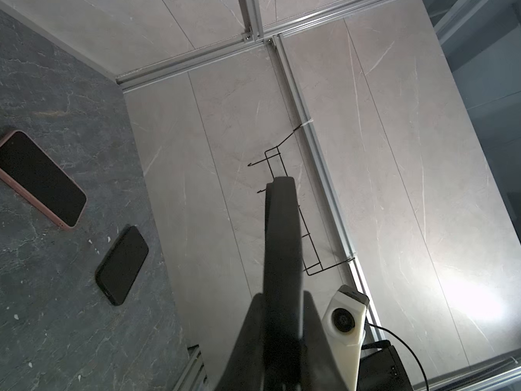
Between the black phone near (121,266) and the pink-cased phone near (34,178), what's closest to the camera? the pink-cased phone
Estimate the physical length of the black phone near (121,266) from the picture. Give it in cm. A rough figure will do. 15 centimeters
